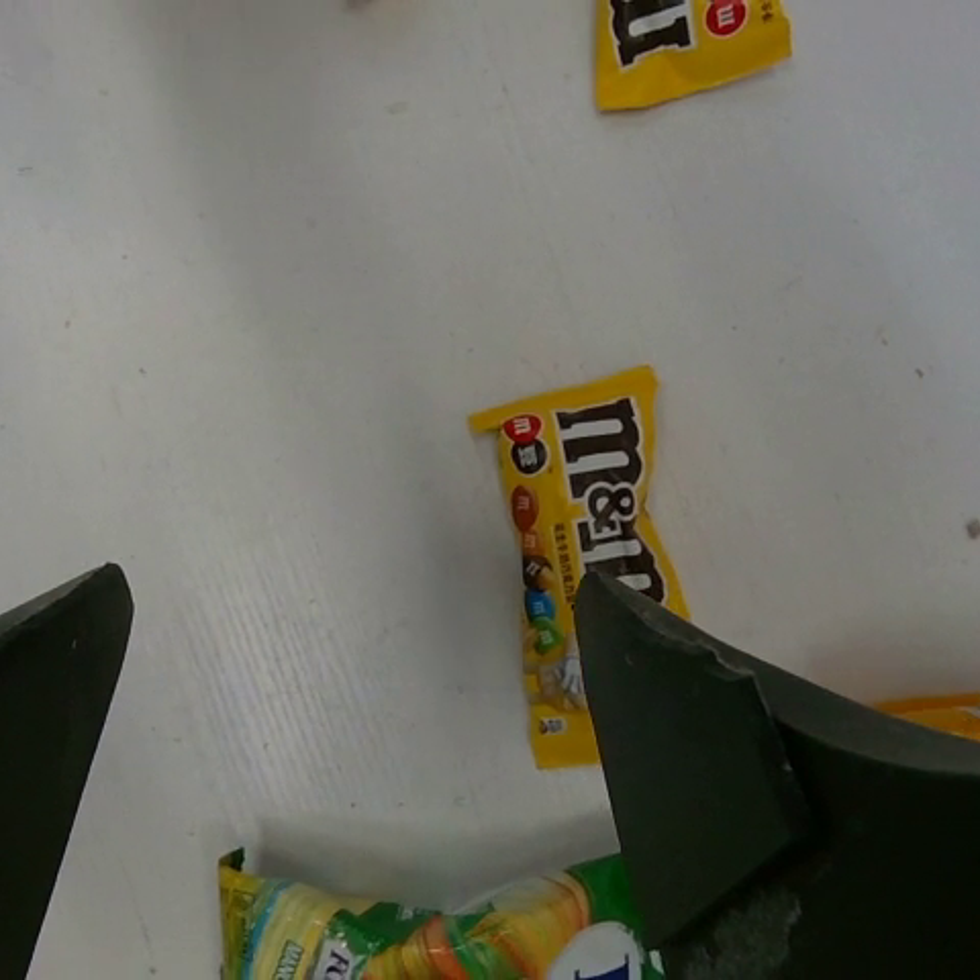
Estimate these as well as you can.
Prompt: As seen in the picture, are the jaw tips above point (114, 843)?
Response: Yes.

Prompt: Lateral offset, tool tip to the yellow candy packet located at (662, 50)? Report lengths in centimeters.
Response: Around 10.2 centimeters right.

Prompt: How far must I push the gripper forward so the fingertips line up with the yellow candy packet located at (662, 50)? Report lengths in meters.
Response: 0.217 meters ahead.

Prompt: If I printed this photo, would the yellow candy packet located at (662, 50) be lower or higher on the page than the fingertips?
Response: In the photo, the yellow candy packet located at (662, 50) appears higher than the fingertips.

